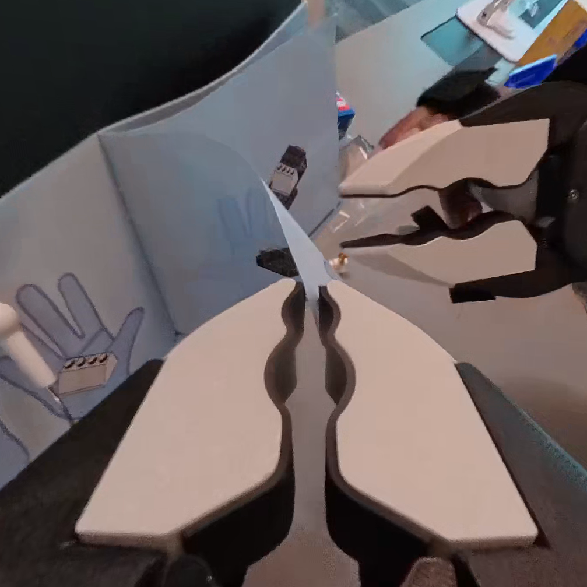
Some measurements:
Question: In terms of depth, which comes first from the camera: point (482, 194) or the light blue instruction booklet near (180, 195)?
a) point (482, 194) b) the light blue instruction booklet near (180, 195)
Answer: b) the light blue instruction booklet near (180, 195)

Question: Point (319, 214) vs point (134, 166): is the first one farther from the camera?
a) No b) Yes
Answer: b) Yes

Question: What distance separates point (234, 125) from the camera?
a) 9.1 cm b) 17.7 cm
Answer: b) 17.7 cm

Question: How far does point (234, 125) sit from the light blue instruction booklet near (180, 195)?
a) 3.4 cm b) 1.7 cm
Answer: a) 3.4 cm

